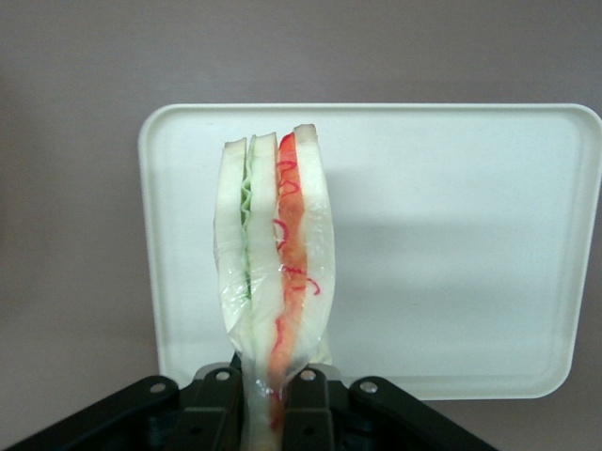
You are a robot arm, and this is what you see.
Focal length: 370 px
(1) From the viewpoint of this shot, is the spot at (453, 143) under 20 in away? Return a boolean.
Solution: True
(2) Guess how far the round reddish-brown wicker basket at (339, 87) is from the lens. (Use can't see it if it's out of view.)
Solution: can't see it
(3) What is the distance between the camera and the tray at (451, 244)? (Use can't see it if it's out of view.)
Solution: 12.6 in
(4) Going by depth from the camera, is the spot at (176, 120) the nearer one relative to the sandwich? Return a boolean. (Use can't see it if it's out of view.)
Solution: False
